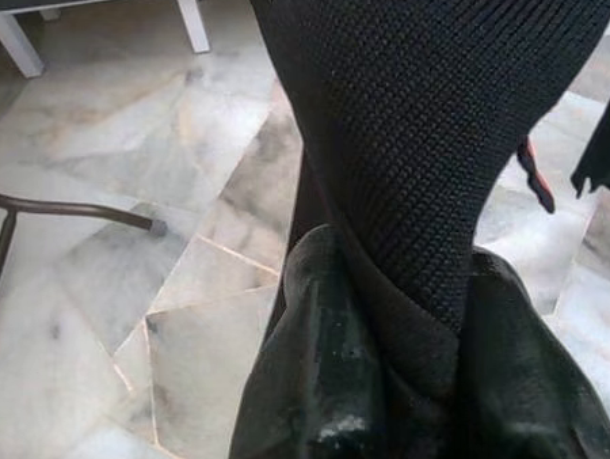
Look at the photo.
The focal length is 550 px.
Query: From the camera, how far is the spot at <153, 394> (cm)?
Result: 87.2
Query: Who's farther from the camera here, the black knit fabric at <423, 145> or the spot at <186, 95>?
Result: spot at <186, 95>
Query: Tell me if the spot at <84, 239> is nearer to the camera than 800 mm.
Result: No
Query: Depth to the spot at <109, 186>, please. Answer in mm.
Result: 1123
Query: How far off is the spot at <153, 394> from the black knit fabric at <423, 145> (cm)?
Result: 88.4
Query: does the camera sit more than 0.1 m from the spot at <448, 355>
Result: No
